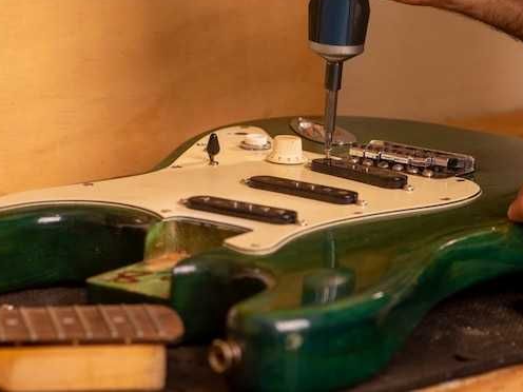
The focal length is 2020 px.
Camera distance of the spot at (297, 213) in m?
1.10
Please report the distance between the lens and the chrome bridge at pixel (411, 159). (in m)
1.21
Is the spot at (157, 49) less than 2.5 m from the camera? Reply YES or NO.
YES
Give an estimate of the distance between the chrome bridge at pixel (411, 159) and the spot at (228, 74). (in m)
0.31
